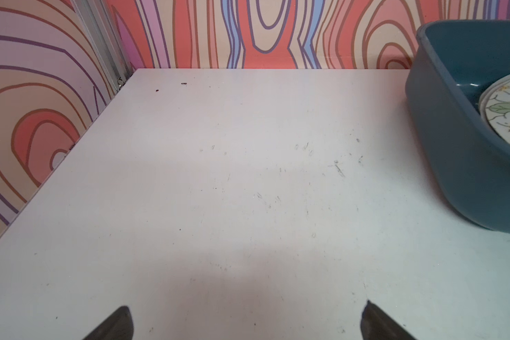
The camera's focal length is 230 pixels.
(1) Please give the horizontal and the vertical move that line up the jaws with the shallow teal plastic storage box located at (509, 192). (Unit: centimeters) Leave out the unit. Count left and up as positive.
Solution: (-17.3, +1.7)
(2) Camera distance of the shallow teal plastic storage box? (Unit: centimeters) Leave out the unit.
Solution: 15.1
